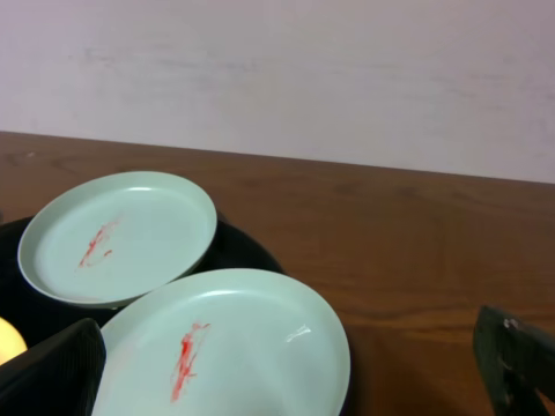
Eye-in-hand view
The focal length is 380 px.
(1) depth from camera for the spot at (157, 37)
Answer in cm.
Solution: ~54.8 centimeters
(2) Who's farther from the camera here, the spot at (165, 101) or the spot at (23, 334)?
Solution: The spot at (165, 101)
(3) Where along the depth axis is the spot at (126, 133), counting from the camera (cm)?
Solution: ~63.3 centimeters
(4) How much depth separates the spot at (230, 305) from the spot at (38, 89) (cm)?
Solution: ~31.1 centimeters
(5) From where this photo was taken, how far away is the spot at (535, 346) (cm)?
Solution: ~7.3 centimeters
